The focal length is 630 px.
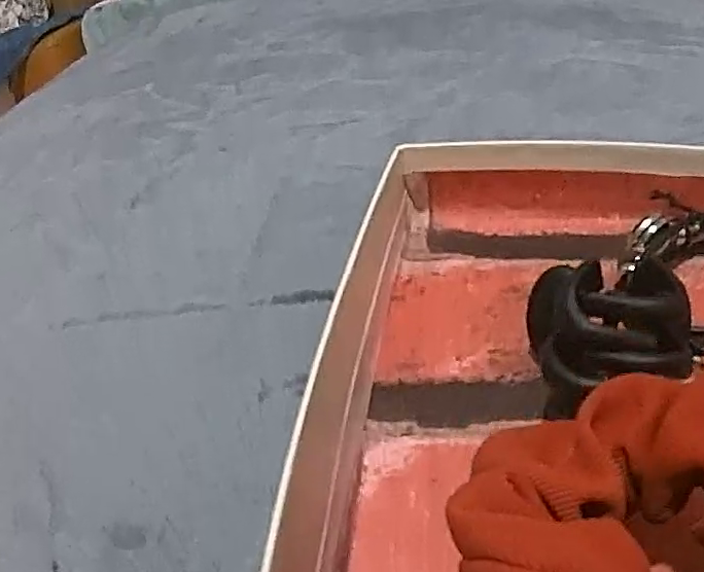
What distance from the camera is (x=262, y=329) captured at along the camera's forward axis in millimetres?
220

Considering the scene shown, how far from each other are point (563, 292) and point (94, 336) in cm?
18.3

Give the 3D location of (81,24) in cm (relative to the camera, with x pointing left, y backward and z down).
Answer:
(78.0, -152.3, -71.7)

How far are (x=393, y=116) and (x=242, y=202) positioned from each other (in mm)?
107

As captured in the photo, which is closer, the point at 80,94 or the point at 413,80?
the point at 413,80

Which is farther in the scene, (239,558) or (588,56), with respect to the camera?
(588,56)

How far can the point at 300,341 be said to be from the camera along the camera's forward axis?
21.1 cm

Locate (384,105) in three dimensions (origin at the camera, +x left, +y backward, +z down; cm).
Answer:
(-1.5, -37.4, -10.9)

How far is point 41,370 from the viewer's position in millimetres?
230

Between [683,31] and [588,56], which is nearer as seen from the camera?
[588,56]

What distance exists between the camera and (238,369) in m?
0.206

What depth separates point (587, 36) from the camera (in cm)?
45.4

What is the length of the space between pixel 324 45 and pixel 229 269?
1.057ft

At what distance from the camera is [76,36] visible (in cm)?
152.6

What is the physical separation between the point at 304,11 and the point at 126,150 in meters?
0.323

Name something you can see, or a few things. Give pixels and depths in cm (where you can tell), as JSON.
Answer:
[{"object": "orange scrunchie", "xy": [664, 529]}, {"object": "grey bedspread", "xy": [25, 352], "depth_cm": 24.3}]

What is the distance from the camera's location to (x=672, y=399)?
103 millimetres

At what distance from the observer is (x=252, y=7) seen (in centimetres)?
70.1
